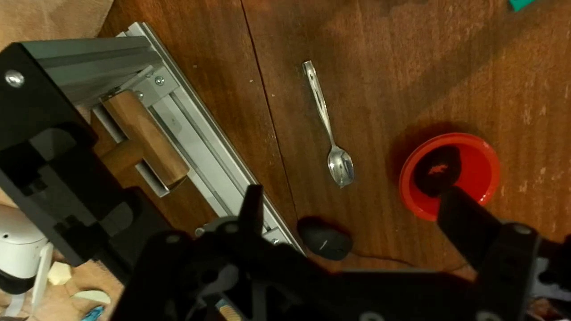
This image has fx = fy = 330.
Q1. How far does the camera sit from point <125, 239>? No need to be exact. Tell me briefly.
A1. The camera sees point <125, 239> at a depth of 0.29 m.

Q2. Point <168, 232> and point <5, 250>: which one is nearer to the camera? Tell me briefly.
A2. Looking at point <168, 232> and point <5, 250>, the camera sits closer to point <168, 232>.

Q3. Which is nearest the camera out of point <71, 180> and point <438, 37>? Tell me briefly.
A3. Comparing point <71, 180> and point <438, 37>, the smaller distance from the camera belongs to point <71, 180>.

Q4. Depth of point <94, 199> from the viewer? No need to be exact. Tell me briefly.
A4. Along the camera's viewing axis, point <94, 199> is 0.24 m out.

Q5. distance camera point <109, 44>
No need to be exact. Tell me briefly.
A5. Point <109, 44> is at a depth of 0.36 m.

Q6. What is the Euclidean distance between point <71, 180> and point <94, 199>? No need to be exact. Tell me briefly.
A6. From point <71, 180> to point <94, 199> it is 0.02 m.

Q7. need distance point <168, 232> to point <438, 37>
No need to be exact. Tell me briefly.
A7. Point <168, 232> and point <438, 37> are 0.49 m apart.

